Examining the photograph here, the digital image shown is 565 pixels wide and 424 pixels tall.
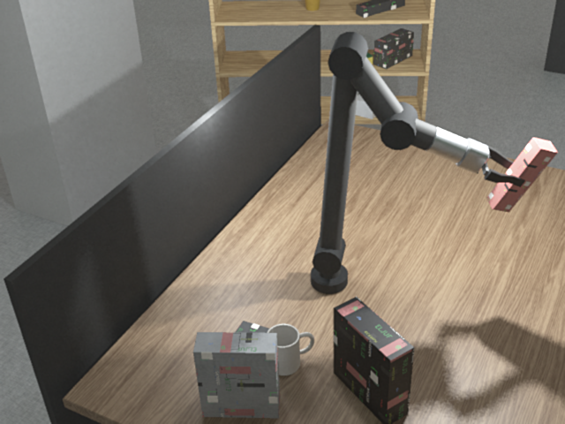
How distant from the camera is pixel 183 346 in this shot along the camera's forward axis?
67.92 inches

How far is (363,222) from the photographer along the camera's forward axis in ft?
6.852

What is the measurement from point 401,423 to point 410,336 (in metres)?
0.248

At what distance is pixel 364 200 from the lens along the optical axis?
217.5 centimetres

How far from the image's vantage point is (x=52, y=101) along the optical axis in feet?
9.367

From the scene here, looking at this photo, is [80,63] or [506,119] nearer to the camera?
[80,63]

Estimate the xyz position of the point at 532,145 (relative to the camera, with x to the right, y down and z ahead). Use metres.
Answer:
(0.513, -0.137, 1.547)

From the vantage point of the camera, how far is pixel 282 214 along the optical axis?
83.96 inches

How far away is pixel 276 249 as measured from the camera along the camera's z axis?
200.3cm

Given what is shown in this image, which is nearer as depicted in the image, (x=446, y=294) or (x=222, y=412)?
(x=222, y=412)

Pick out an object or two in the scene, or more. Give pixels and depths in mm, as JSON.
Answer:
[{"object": "box", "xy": [237, 374], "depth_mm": 1478}]

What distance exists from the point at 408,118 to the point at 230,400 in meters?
0.670

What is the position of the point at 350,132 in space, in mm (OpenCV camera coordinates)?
(144, -170, 1607)

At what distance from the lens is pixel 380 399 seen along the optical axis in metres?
1.498

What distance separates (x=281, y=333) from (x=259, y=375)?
0.648ft

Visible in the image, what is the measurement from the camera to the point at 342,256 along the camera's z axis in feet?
5.934

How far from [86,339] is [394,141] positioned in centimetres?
80.8

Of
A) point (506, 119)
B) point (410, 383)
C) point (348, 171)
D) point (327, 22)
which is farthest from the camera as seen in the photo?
point (506, 119)
